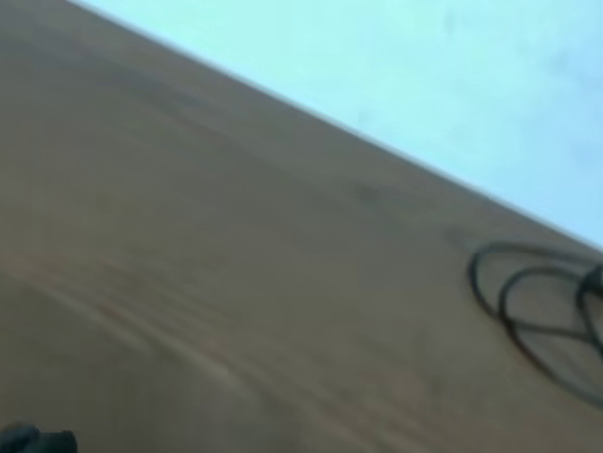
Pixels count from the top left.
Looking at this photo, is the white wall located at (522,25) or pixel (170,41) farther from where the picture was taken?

Pixel (170,41)

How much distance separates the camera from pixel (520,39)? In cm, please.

56.2 centimeters

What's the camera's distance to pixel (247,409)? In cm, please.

34.8 centimeters

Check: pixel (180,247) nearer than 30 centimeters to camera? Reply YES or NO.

NO

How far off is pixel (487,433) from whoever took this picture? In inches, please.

15.3 inches

